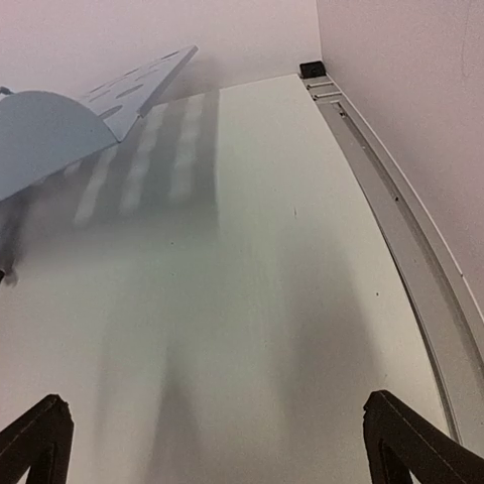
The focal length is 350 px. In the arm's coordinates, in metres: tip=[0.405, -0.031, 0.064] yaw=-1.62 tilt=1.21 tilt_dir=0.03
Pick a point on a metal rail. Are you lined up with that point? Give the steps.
Metal rail: pixel (408, 242)
Going straight down, the gripper lands at: (250, 449)
Error right in the picture: about 0.113 m
Error up in the picture: about 0.110 m
Picture right, in the arm's axes = (cos(yaw), sin(yaw)) = (cos(-1.62), sin(-1.62)) = (-0.049, -0.999)
Picture up, in the arm's axes = (-sin(yaw), cos(yaw)) = (0.999, -0.049)
Move = error right * picture right + error up * picture up = 0.113 * (-0.049, -0.999) + 0.110 * (0.999, -0.049) = (0.104, -0.118) m
New position = tip + move = (0.405, -0.031) + (0.104, -0.118) = (0.509, -0.149) m
Length of the move = sqrt(0.104^2 + (-0.118)^2) = 0.157 m
Lined up (within 0.02 m)? 0.157 >= 0.02, so no
